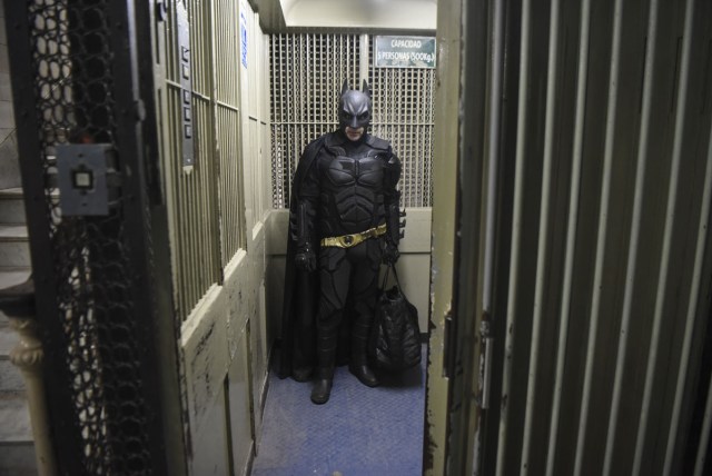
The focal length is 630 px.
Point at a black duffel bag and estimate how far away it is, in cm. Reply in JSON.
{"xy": [395, 329], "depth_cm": 354.7}
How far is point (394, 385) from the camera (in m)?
3.650
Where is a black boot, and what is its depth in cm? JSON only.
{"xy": [324, 366], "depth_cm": 358.4}
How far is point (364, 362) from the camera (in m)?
3.705
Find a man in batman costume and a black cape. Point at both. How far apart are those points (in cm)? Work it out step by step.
Man in batman costume: at (338, 246), depth ≈ 352.5 cm
Black cape: at (306, 286), depth ≈ 364.8 cm
Gap in the image plane ≈ 30.3 cm
Depth gap = 364.8 - 352.5 = 12.3 cm
Distance = sqrt(gap in the image plane^2 + depth gap^2) = sqrt(30.3^2 + 12.3^2) = 32.7 cm
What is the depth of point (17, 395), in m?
2.736
